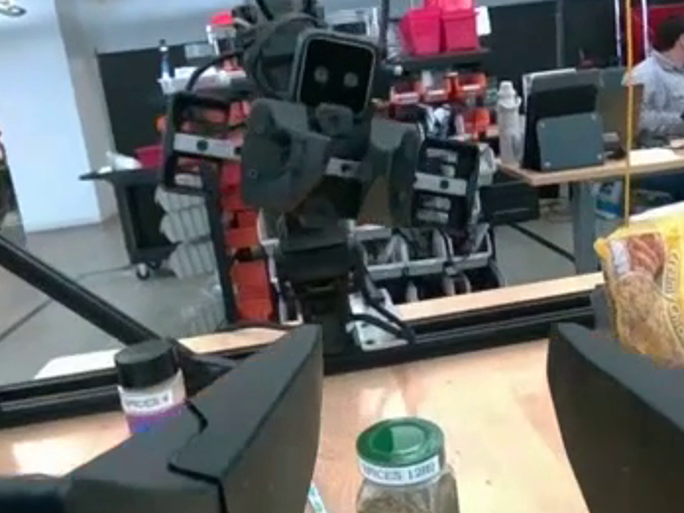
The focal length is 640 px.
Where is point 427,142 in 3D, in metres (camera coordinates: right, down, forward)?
(0.052, -0.069, 0.382)

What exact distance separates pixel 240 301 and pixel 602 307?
2.341 metres

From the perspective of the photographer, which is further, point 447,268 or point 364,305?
point 447,268

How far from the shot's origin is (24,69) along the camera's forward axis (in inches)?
198.26

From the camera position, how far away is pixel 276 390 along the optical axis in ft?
0.259

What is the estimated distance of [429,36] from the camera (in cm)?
218.4

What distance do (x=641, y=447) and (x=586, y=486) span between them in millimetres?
19

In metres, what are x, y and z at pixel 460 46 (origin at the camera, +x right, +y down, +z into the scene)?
(0.417, -0.734, 2.185)

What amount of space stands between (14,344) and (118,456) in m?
3.697

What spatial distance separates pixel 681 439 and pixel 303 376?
47 mm

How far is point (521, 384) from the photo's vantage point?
0.587m

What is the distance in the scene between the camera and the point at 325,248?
0.625m

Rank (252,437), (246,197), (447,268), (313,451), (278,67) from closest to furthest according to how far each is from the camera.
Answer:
(252,437) → (313,451) → (246,197) → (278,67) → (447,268)

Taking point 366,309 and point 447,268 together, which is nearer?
point 366,309

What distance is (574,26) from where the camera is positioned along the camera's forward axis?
15.502ft

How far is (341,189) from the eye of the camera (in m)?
0.378

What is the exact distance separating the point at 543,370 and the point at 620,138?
74.32 inches

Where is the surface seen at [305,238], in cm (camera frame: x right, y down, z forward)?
(-3.4, -1.7, 61.4)

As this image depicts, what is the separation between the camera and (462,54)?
7.102 feet

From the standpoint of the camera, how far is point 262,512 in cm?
7.3

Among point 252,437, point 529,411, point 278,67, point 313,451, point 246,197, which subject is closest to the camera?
point 252,437

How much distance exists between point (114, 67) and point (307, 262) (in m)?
4.352

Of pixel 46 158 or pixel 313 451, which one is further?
pixel 46 158
